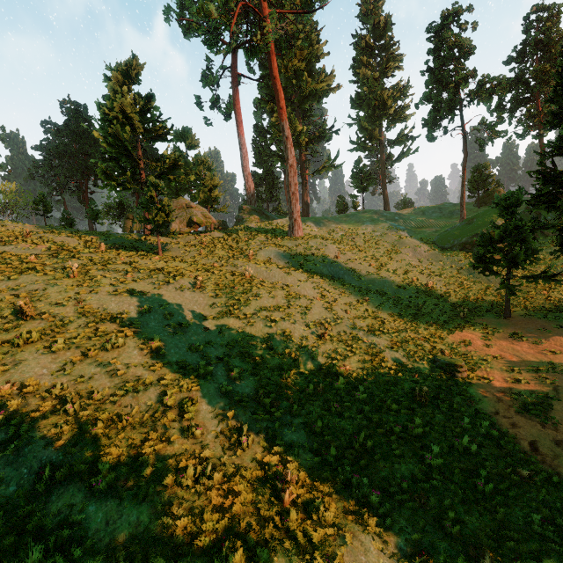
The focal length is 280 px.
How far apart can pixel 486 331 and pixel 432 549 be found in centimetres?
1613

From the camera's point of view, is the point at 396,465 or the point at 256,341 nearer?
the point at 396,465

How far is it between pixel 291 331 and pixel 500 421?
31.7ft

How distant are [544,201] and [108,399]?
1011 inches

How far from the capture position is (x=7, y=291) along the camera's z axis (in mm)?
12602

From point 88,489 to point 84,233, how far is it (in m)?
29.8

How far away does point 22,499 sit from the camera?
19.3 ft

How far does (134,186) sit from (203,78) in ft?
115

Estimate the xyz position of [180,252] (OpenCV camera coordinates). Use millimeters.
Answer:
(-8677, -2539, 24250)

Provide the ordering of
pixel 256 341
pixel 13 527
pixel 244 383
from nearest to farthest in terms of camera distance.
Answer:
pixel 13 527
pixel 244 383
pixel 256 341

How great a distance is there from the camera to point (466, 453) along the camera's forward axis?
30.0ft

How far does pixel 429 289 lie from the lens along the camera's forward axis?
79.9 feet

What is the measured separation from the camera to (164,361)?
10438mm

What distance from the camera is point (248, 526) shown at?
230 inches

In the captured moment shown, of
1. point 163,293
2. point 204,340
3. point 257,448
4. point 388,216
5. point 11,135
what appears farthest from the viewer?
point 11,135

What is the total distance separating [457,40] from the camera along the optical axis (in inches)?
1192

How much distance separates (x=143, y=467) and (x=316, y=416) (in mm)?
5775

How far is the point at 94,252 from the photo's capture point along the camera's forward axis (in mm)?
19031

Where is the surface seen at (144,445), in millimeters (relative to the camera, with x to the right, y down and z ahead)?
(-3508, 4207, 7219)

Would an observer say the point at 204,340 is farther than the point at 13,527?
Yes

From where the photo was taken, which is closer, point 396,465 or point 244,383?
point 396,465

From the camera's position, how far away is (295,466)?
7.82 metres

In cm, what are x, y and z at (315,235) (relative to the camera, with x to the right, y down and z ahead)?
(418, -570, 3475)
